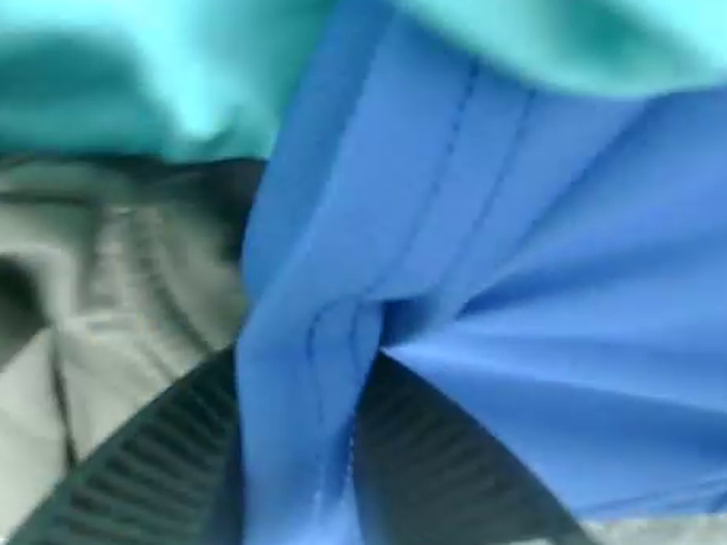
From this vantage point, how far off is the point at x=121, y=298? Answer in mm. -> The point at x=121, y=298 sits about 112 millimetres away.
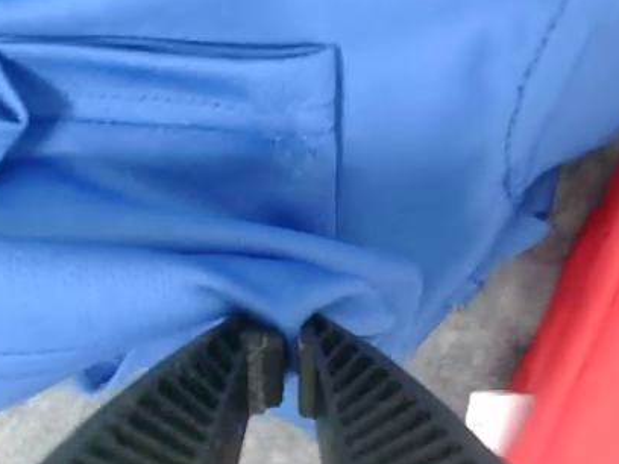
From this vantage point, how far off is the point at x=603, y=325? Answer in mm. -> The point at x=603, y=325 sits about 145 millimetres away.
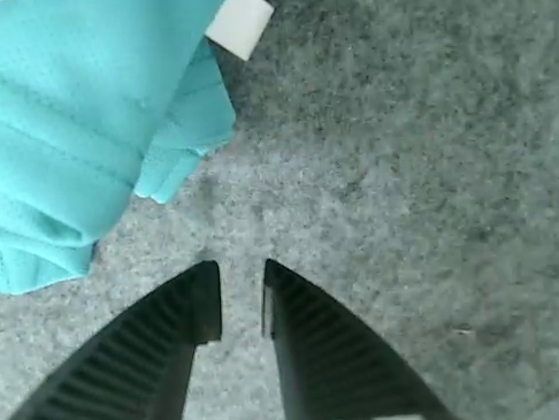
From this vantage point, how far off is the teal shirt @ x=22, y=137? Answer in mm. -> The teal shirt @ x=22, y=137 sits about 92 millimetres away.
